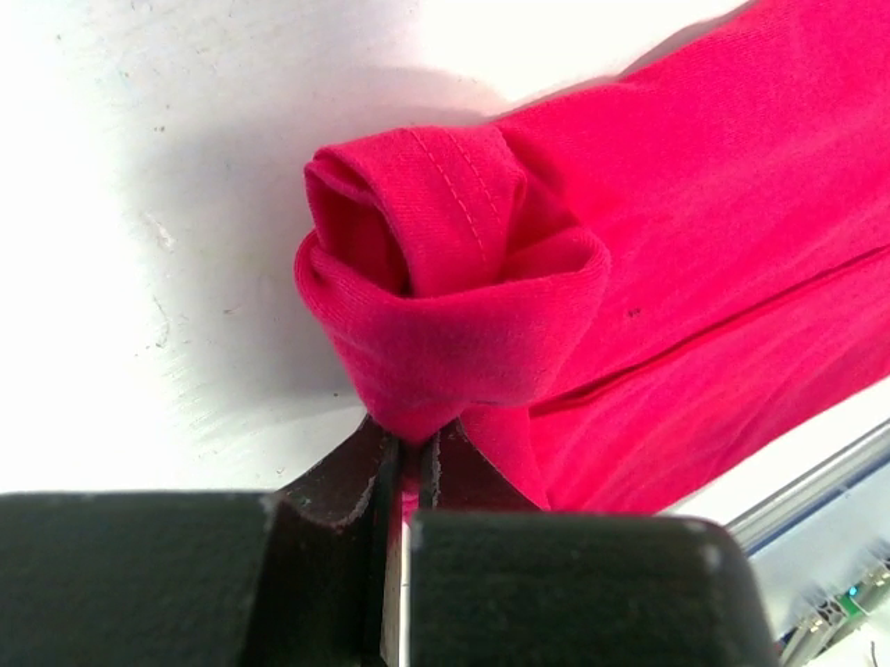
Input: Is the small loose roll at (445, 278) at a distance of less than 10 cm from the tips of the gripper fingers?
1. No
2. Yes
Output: 2.
